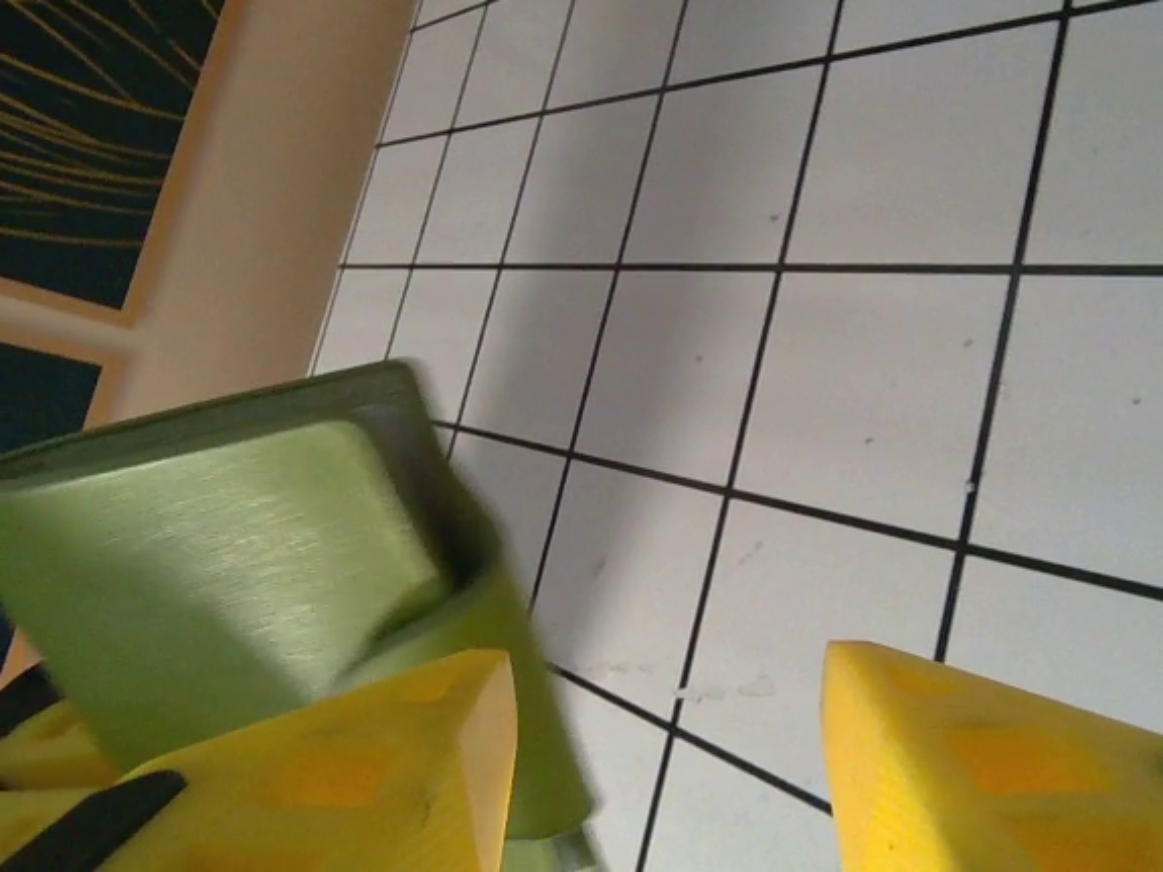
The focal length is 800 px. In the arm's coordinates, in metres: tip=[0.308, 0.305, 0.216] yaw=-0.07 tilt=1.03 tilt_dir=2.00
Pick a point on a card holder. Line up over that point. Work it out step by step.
Card holder: pixel (193, 559)
Spot straight below the gripper: (1092, 700)
Gap right in the picture ≈ -0.055 m
Gap up in the picture ≈ 0.017 m
Picture right, in the arm's axes = (cos(yaw), sin(yaw)) = (cos(-0.07), sin(-0.07)) = (0.998, -0.070)
Picture up, in the arm's axes = (-sin(yaw), cos(yaw)) = (0.070, 0.998)
Move = gap right × picture right + gap up × picture up = -0.055 × (0.998, -0.070) + 0.017 × (0.070, 0.998) = (-0.054, 0.021) m
Goal = tip + move = (0.308, 0.305) + (-0.054, 0.021) = (0.254, 0.326) m
Length of the move = √((-0.054)² + 0.021²) = 0.058 m
Lined up to begin with (within 0.02 m)? 0.058 ≥ 0.02, so no
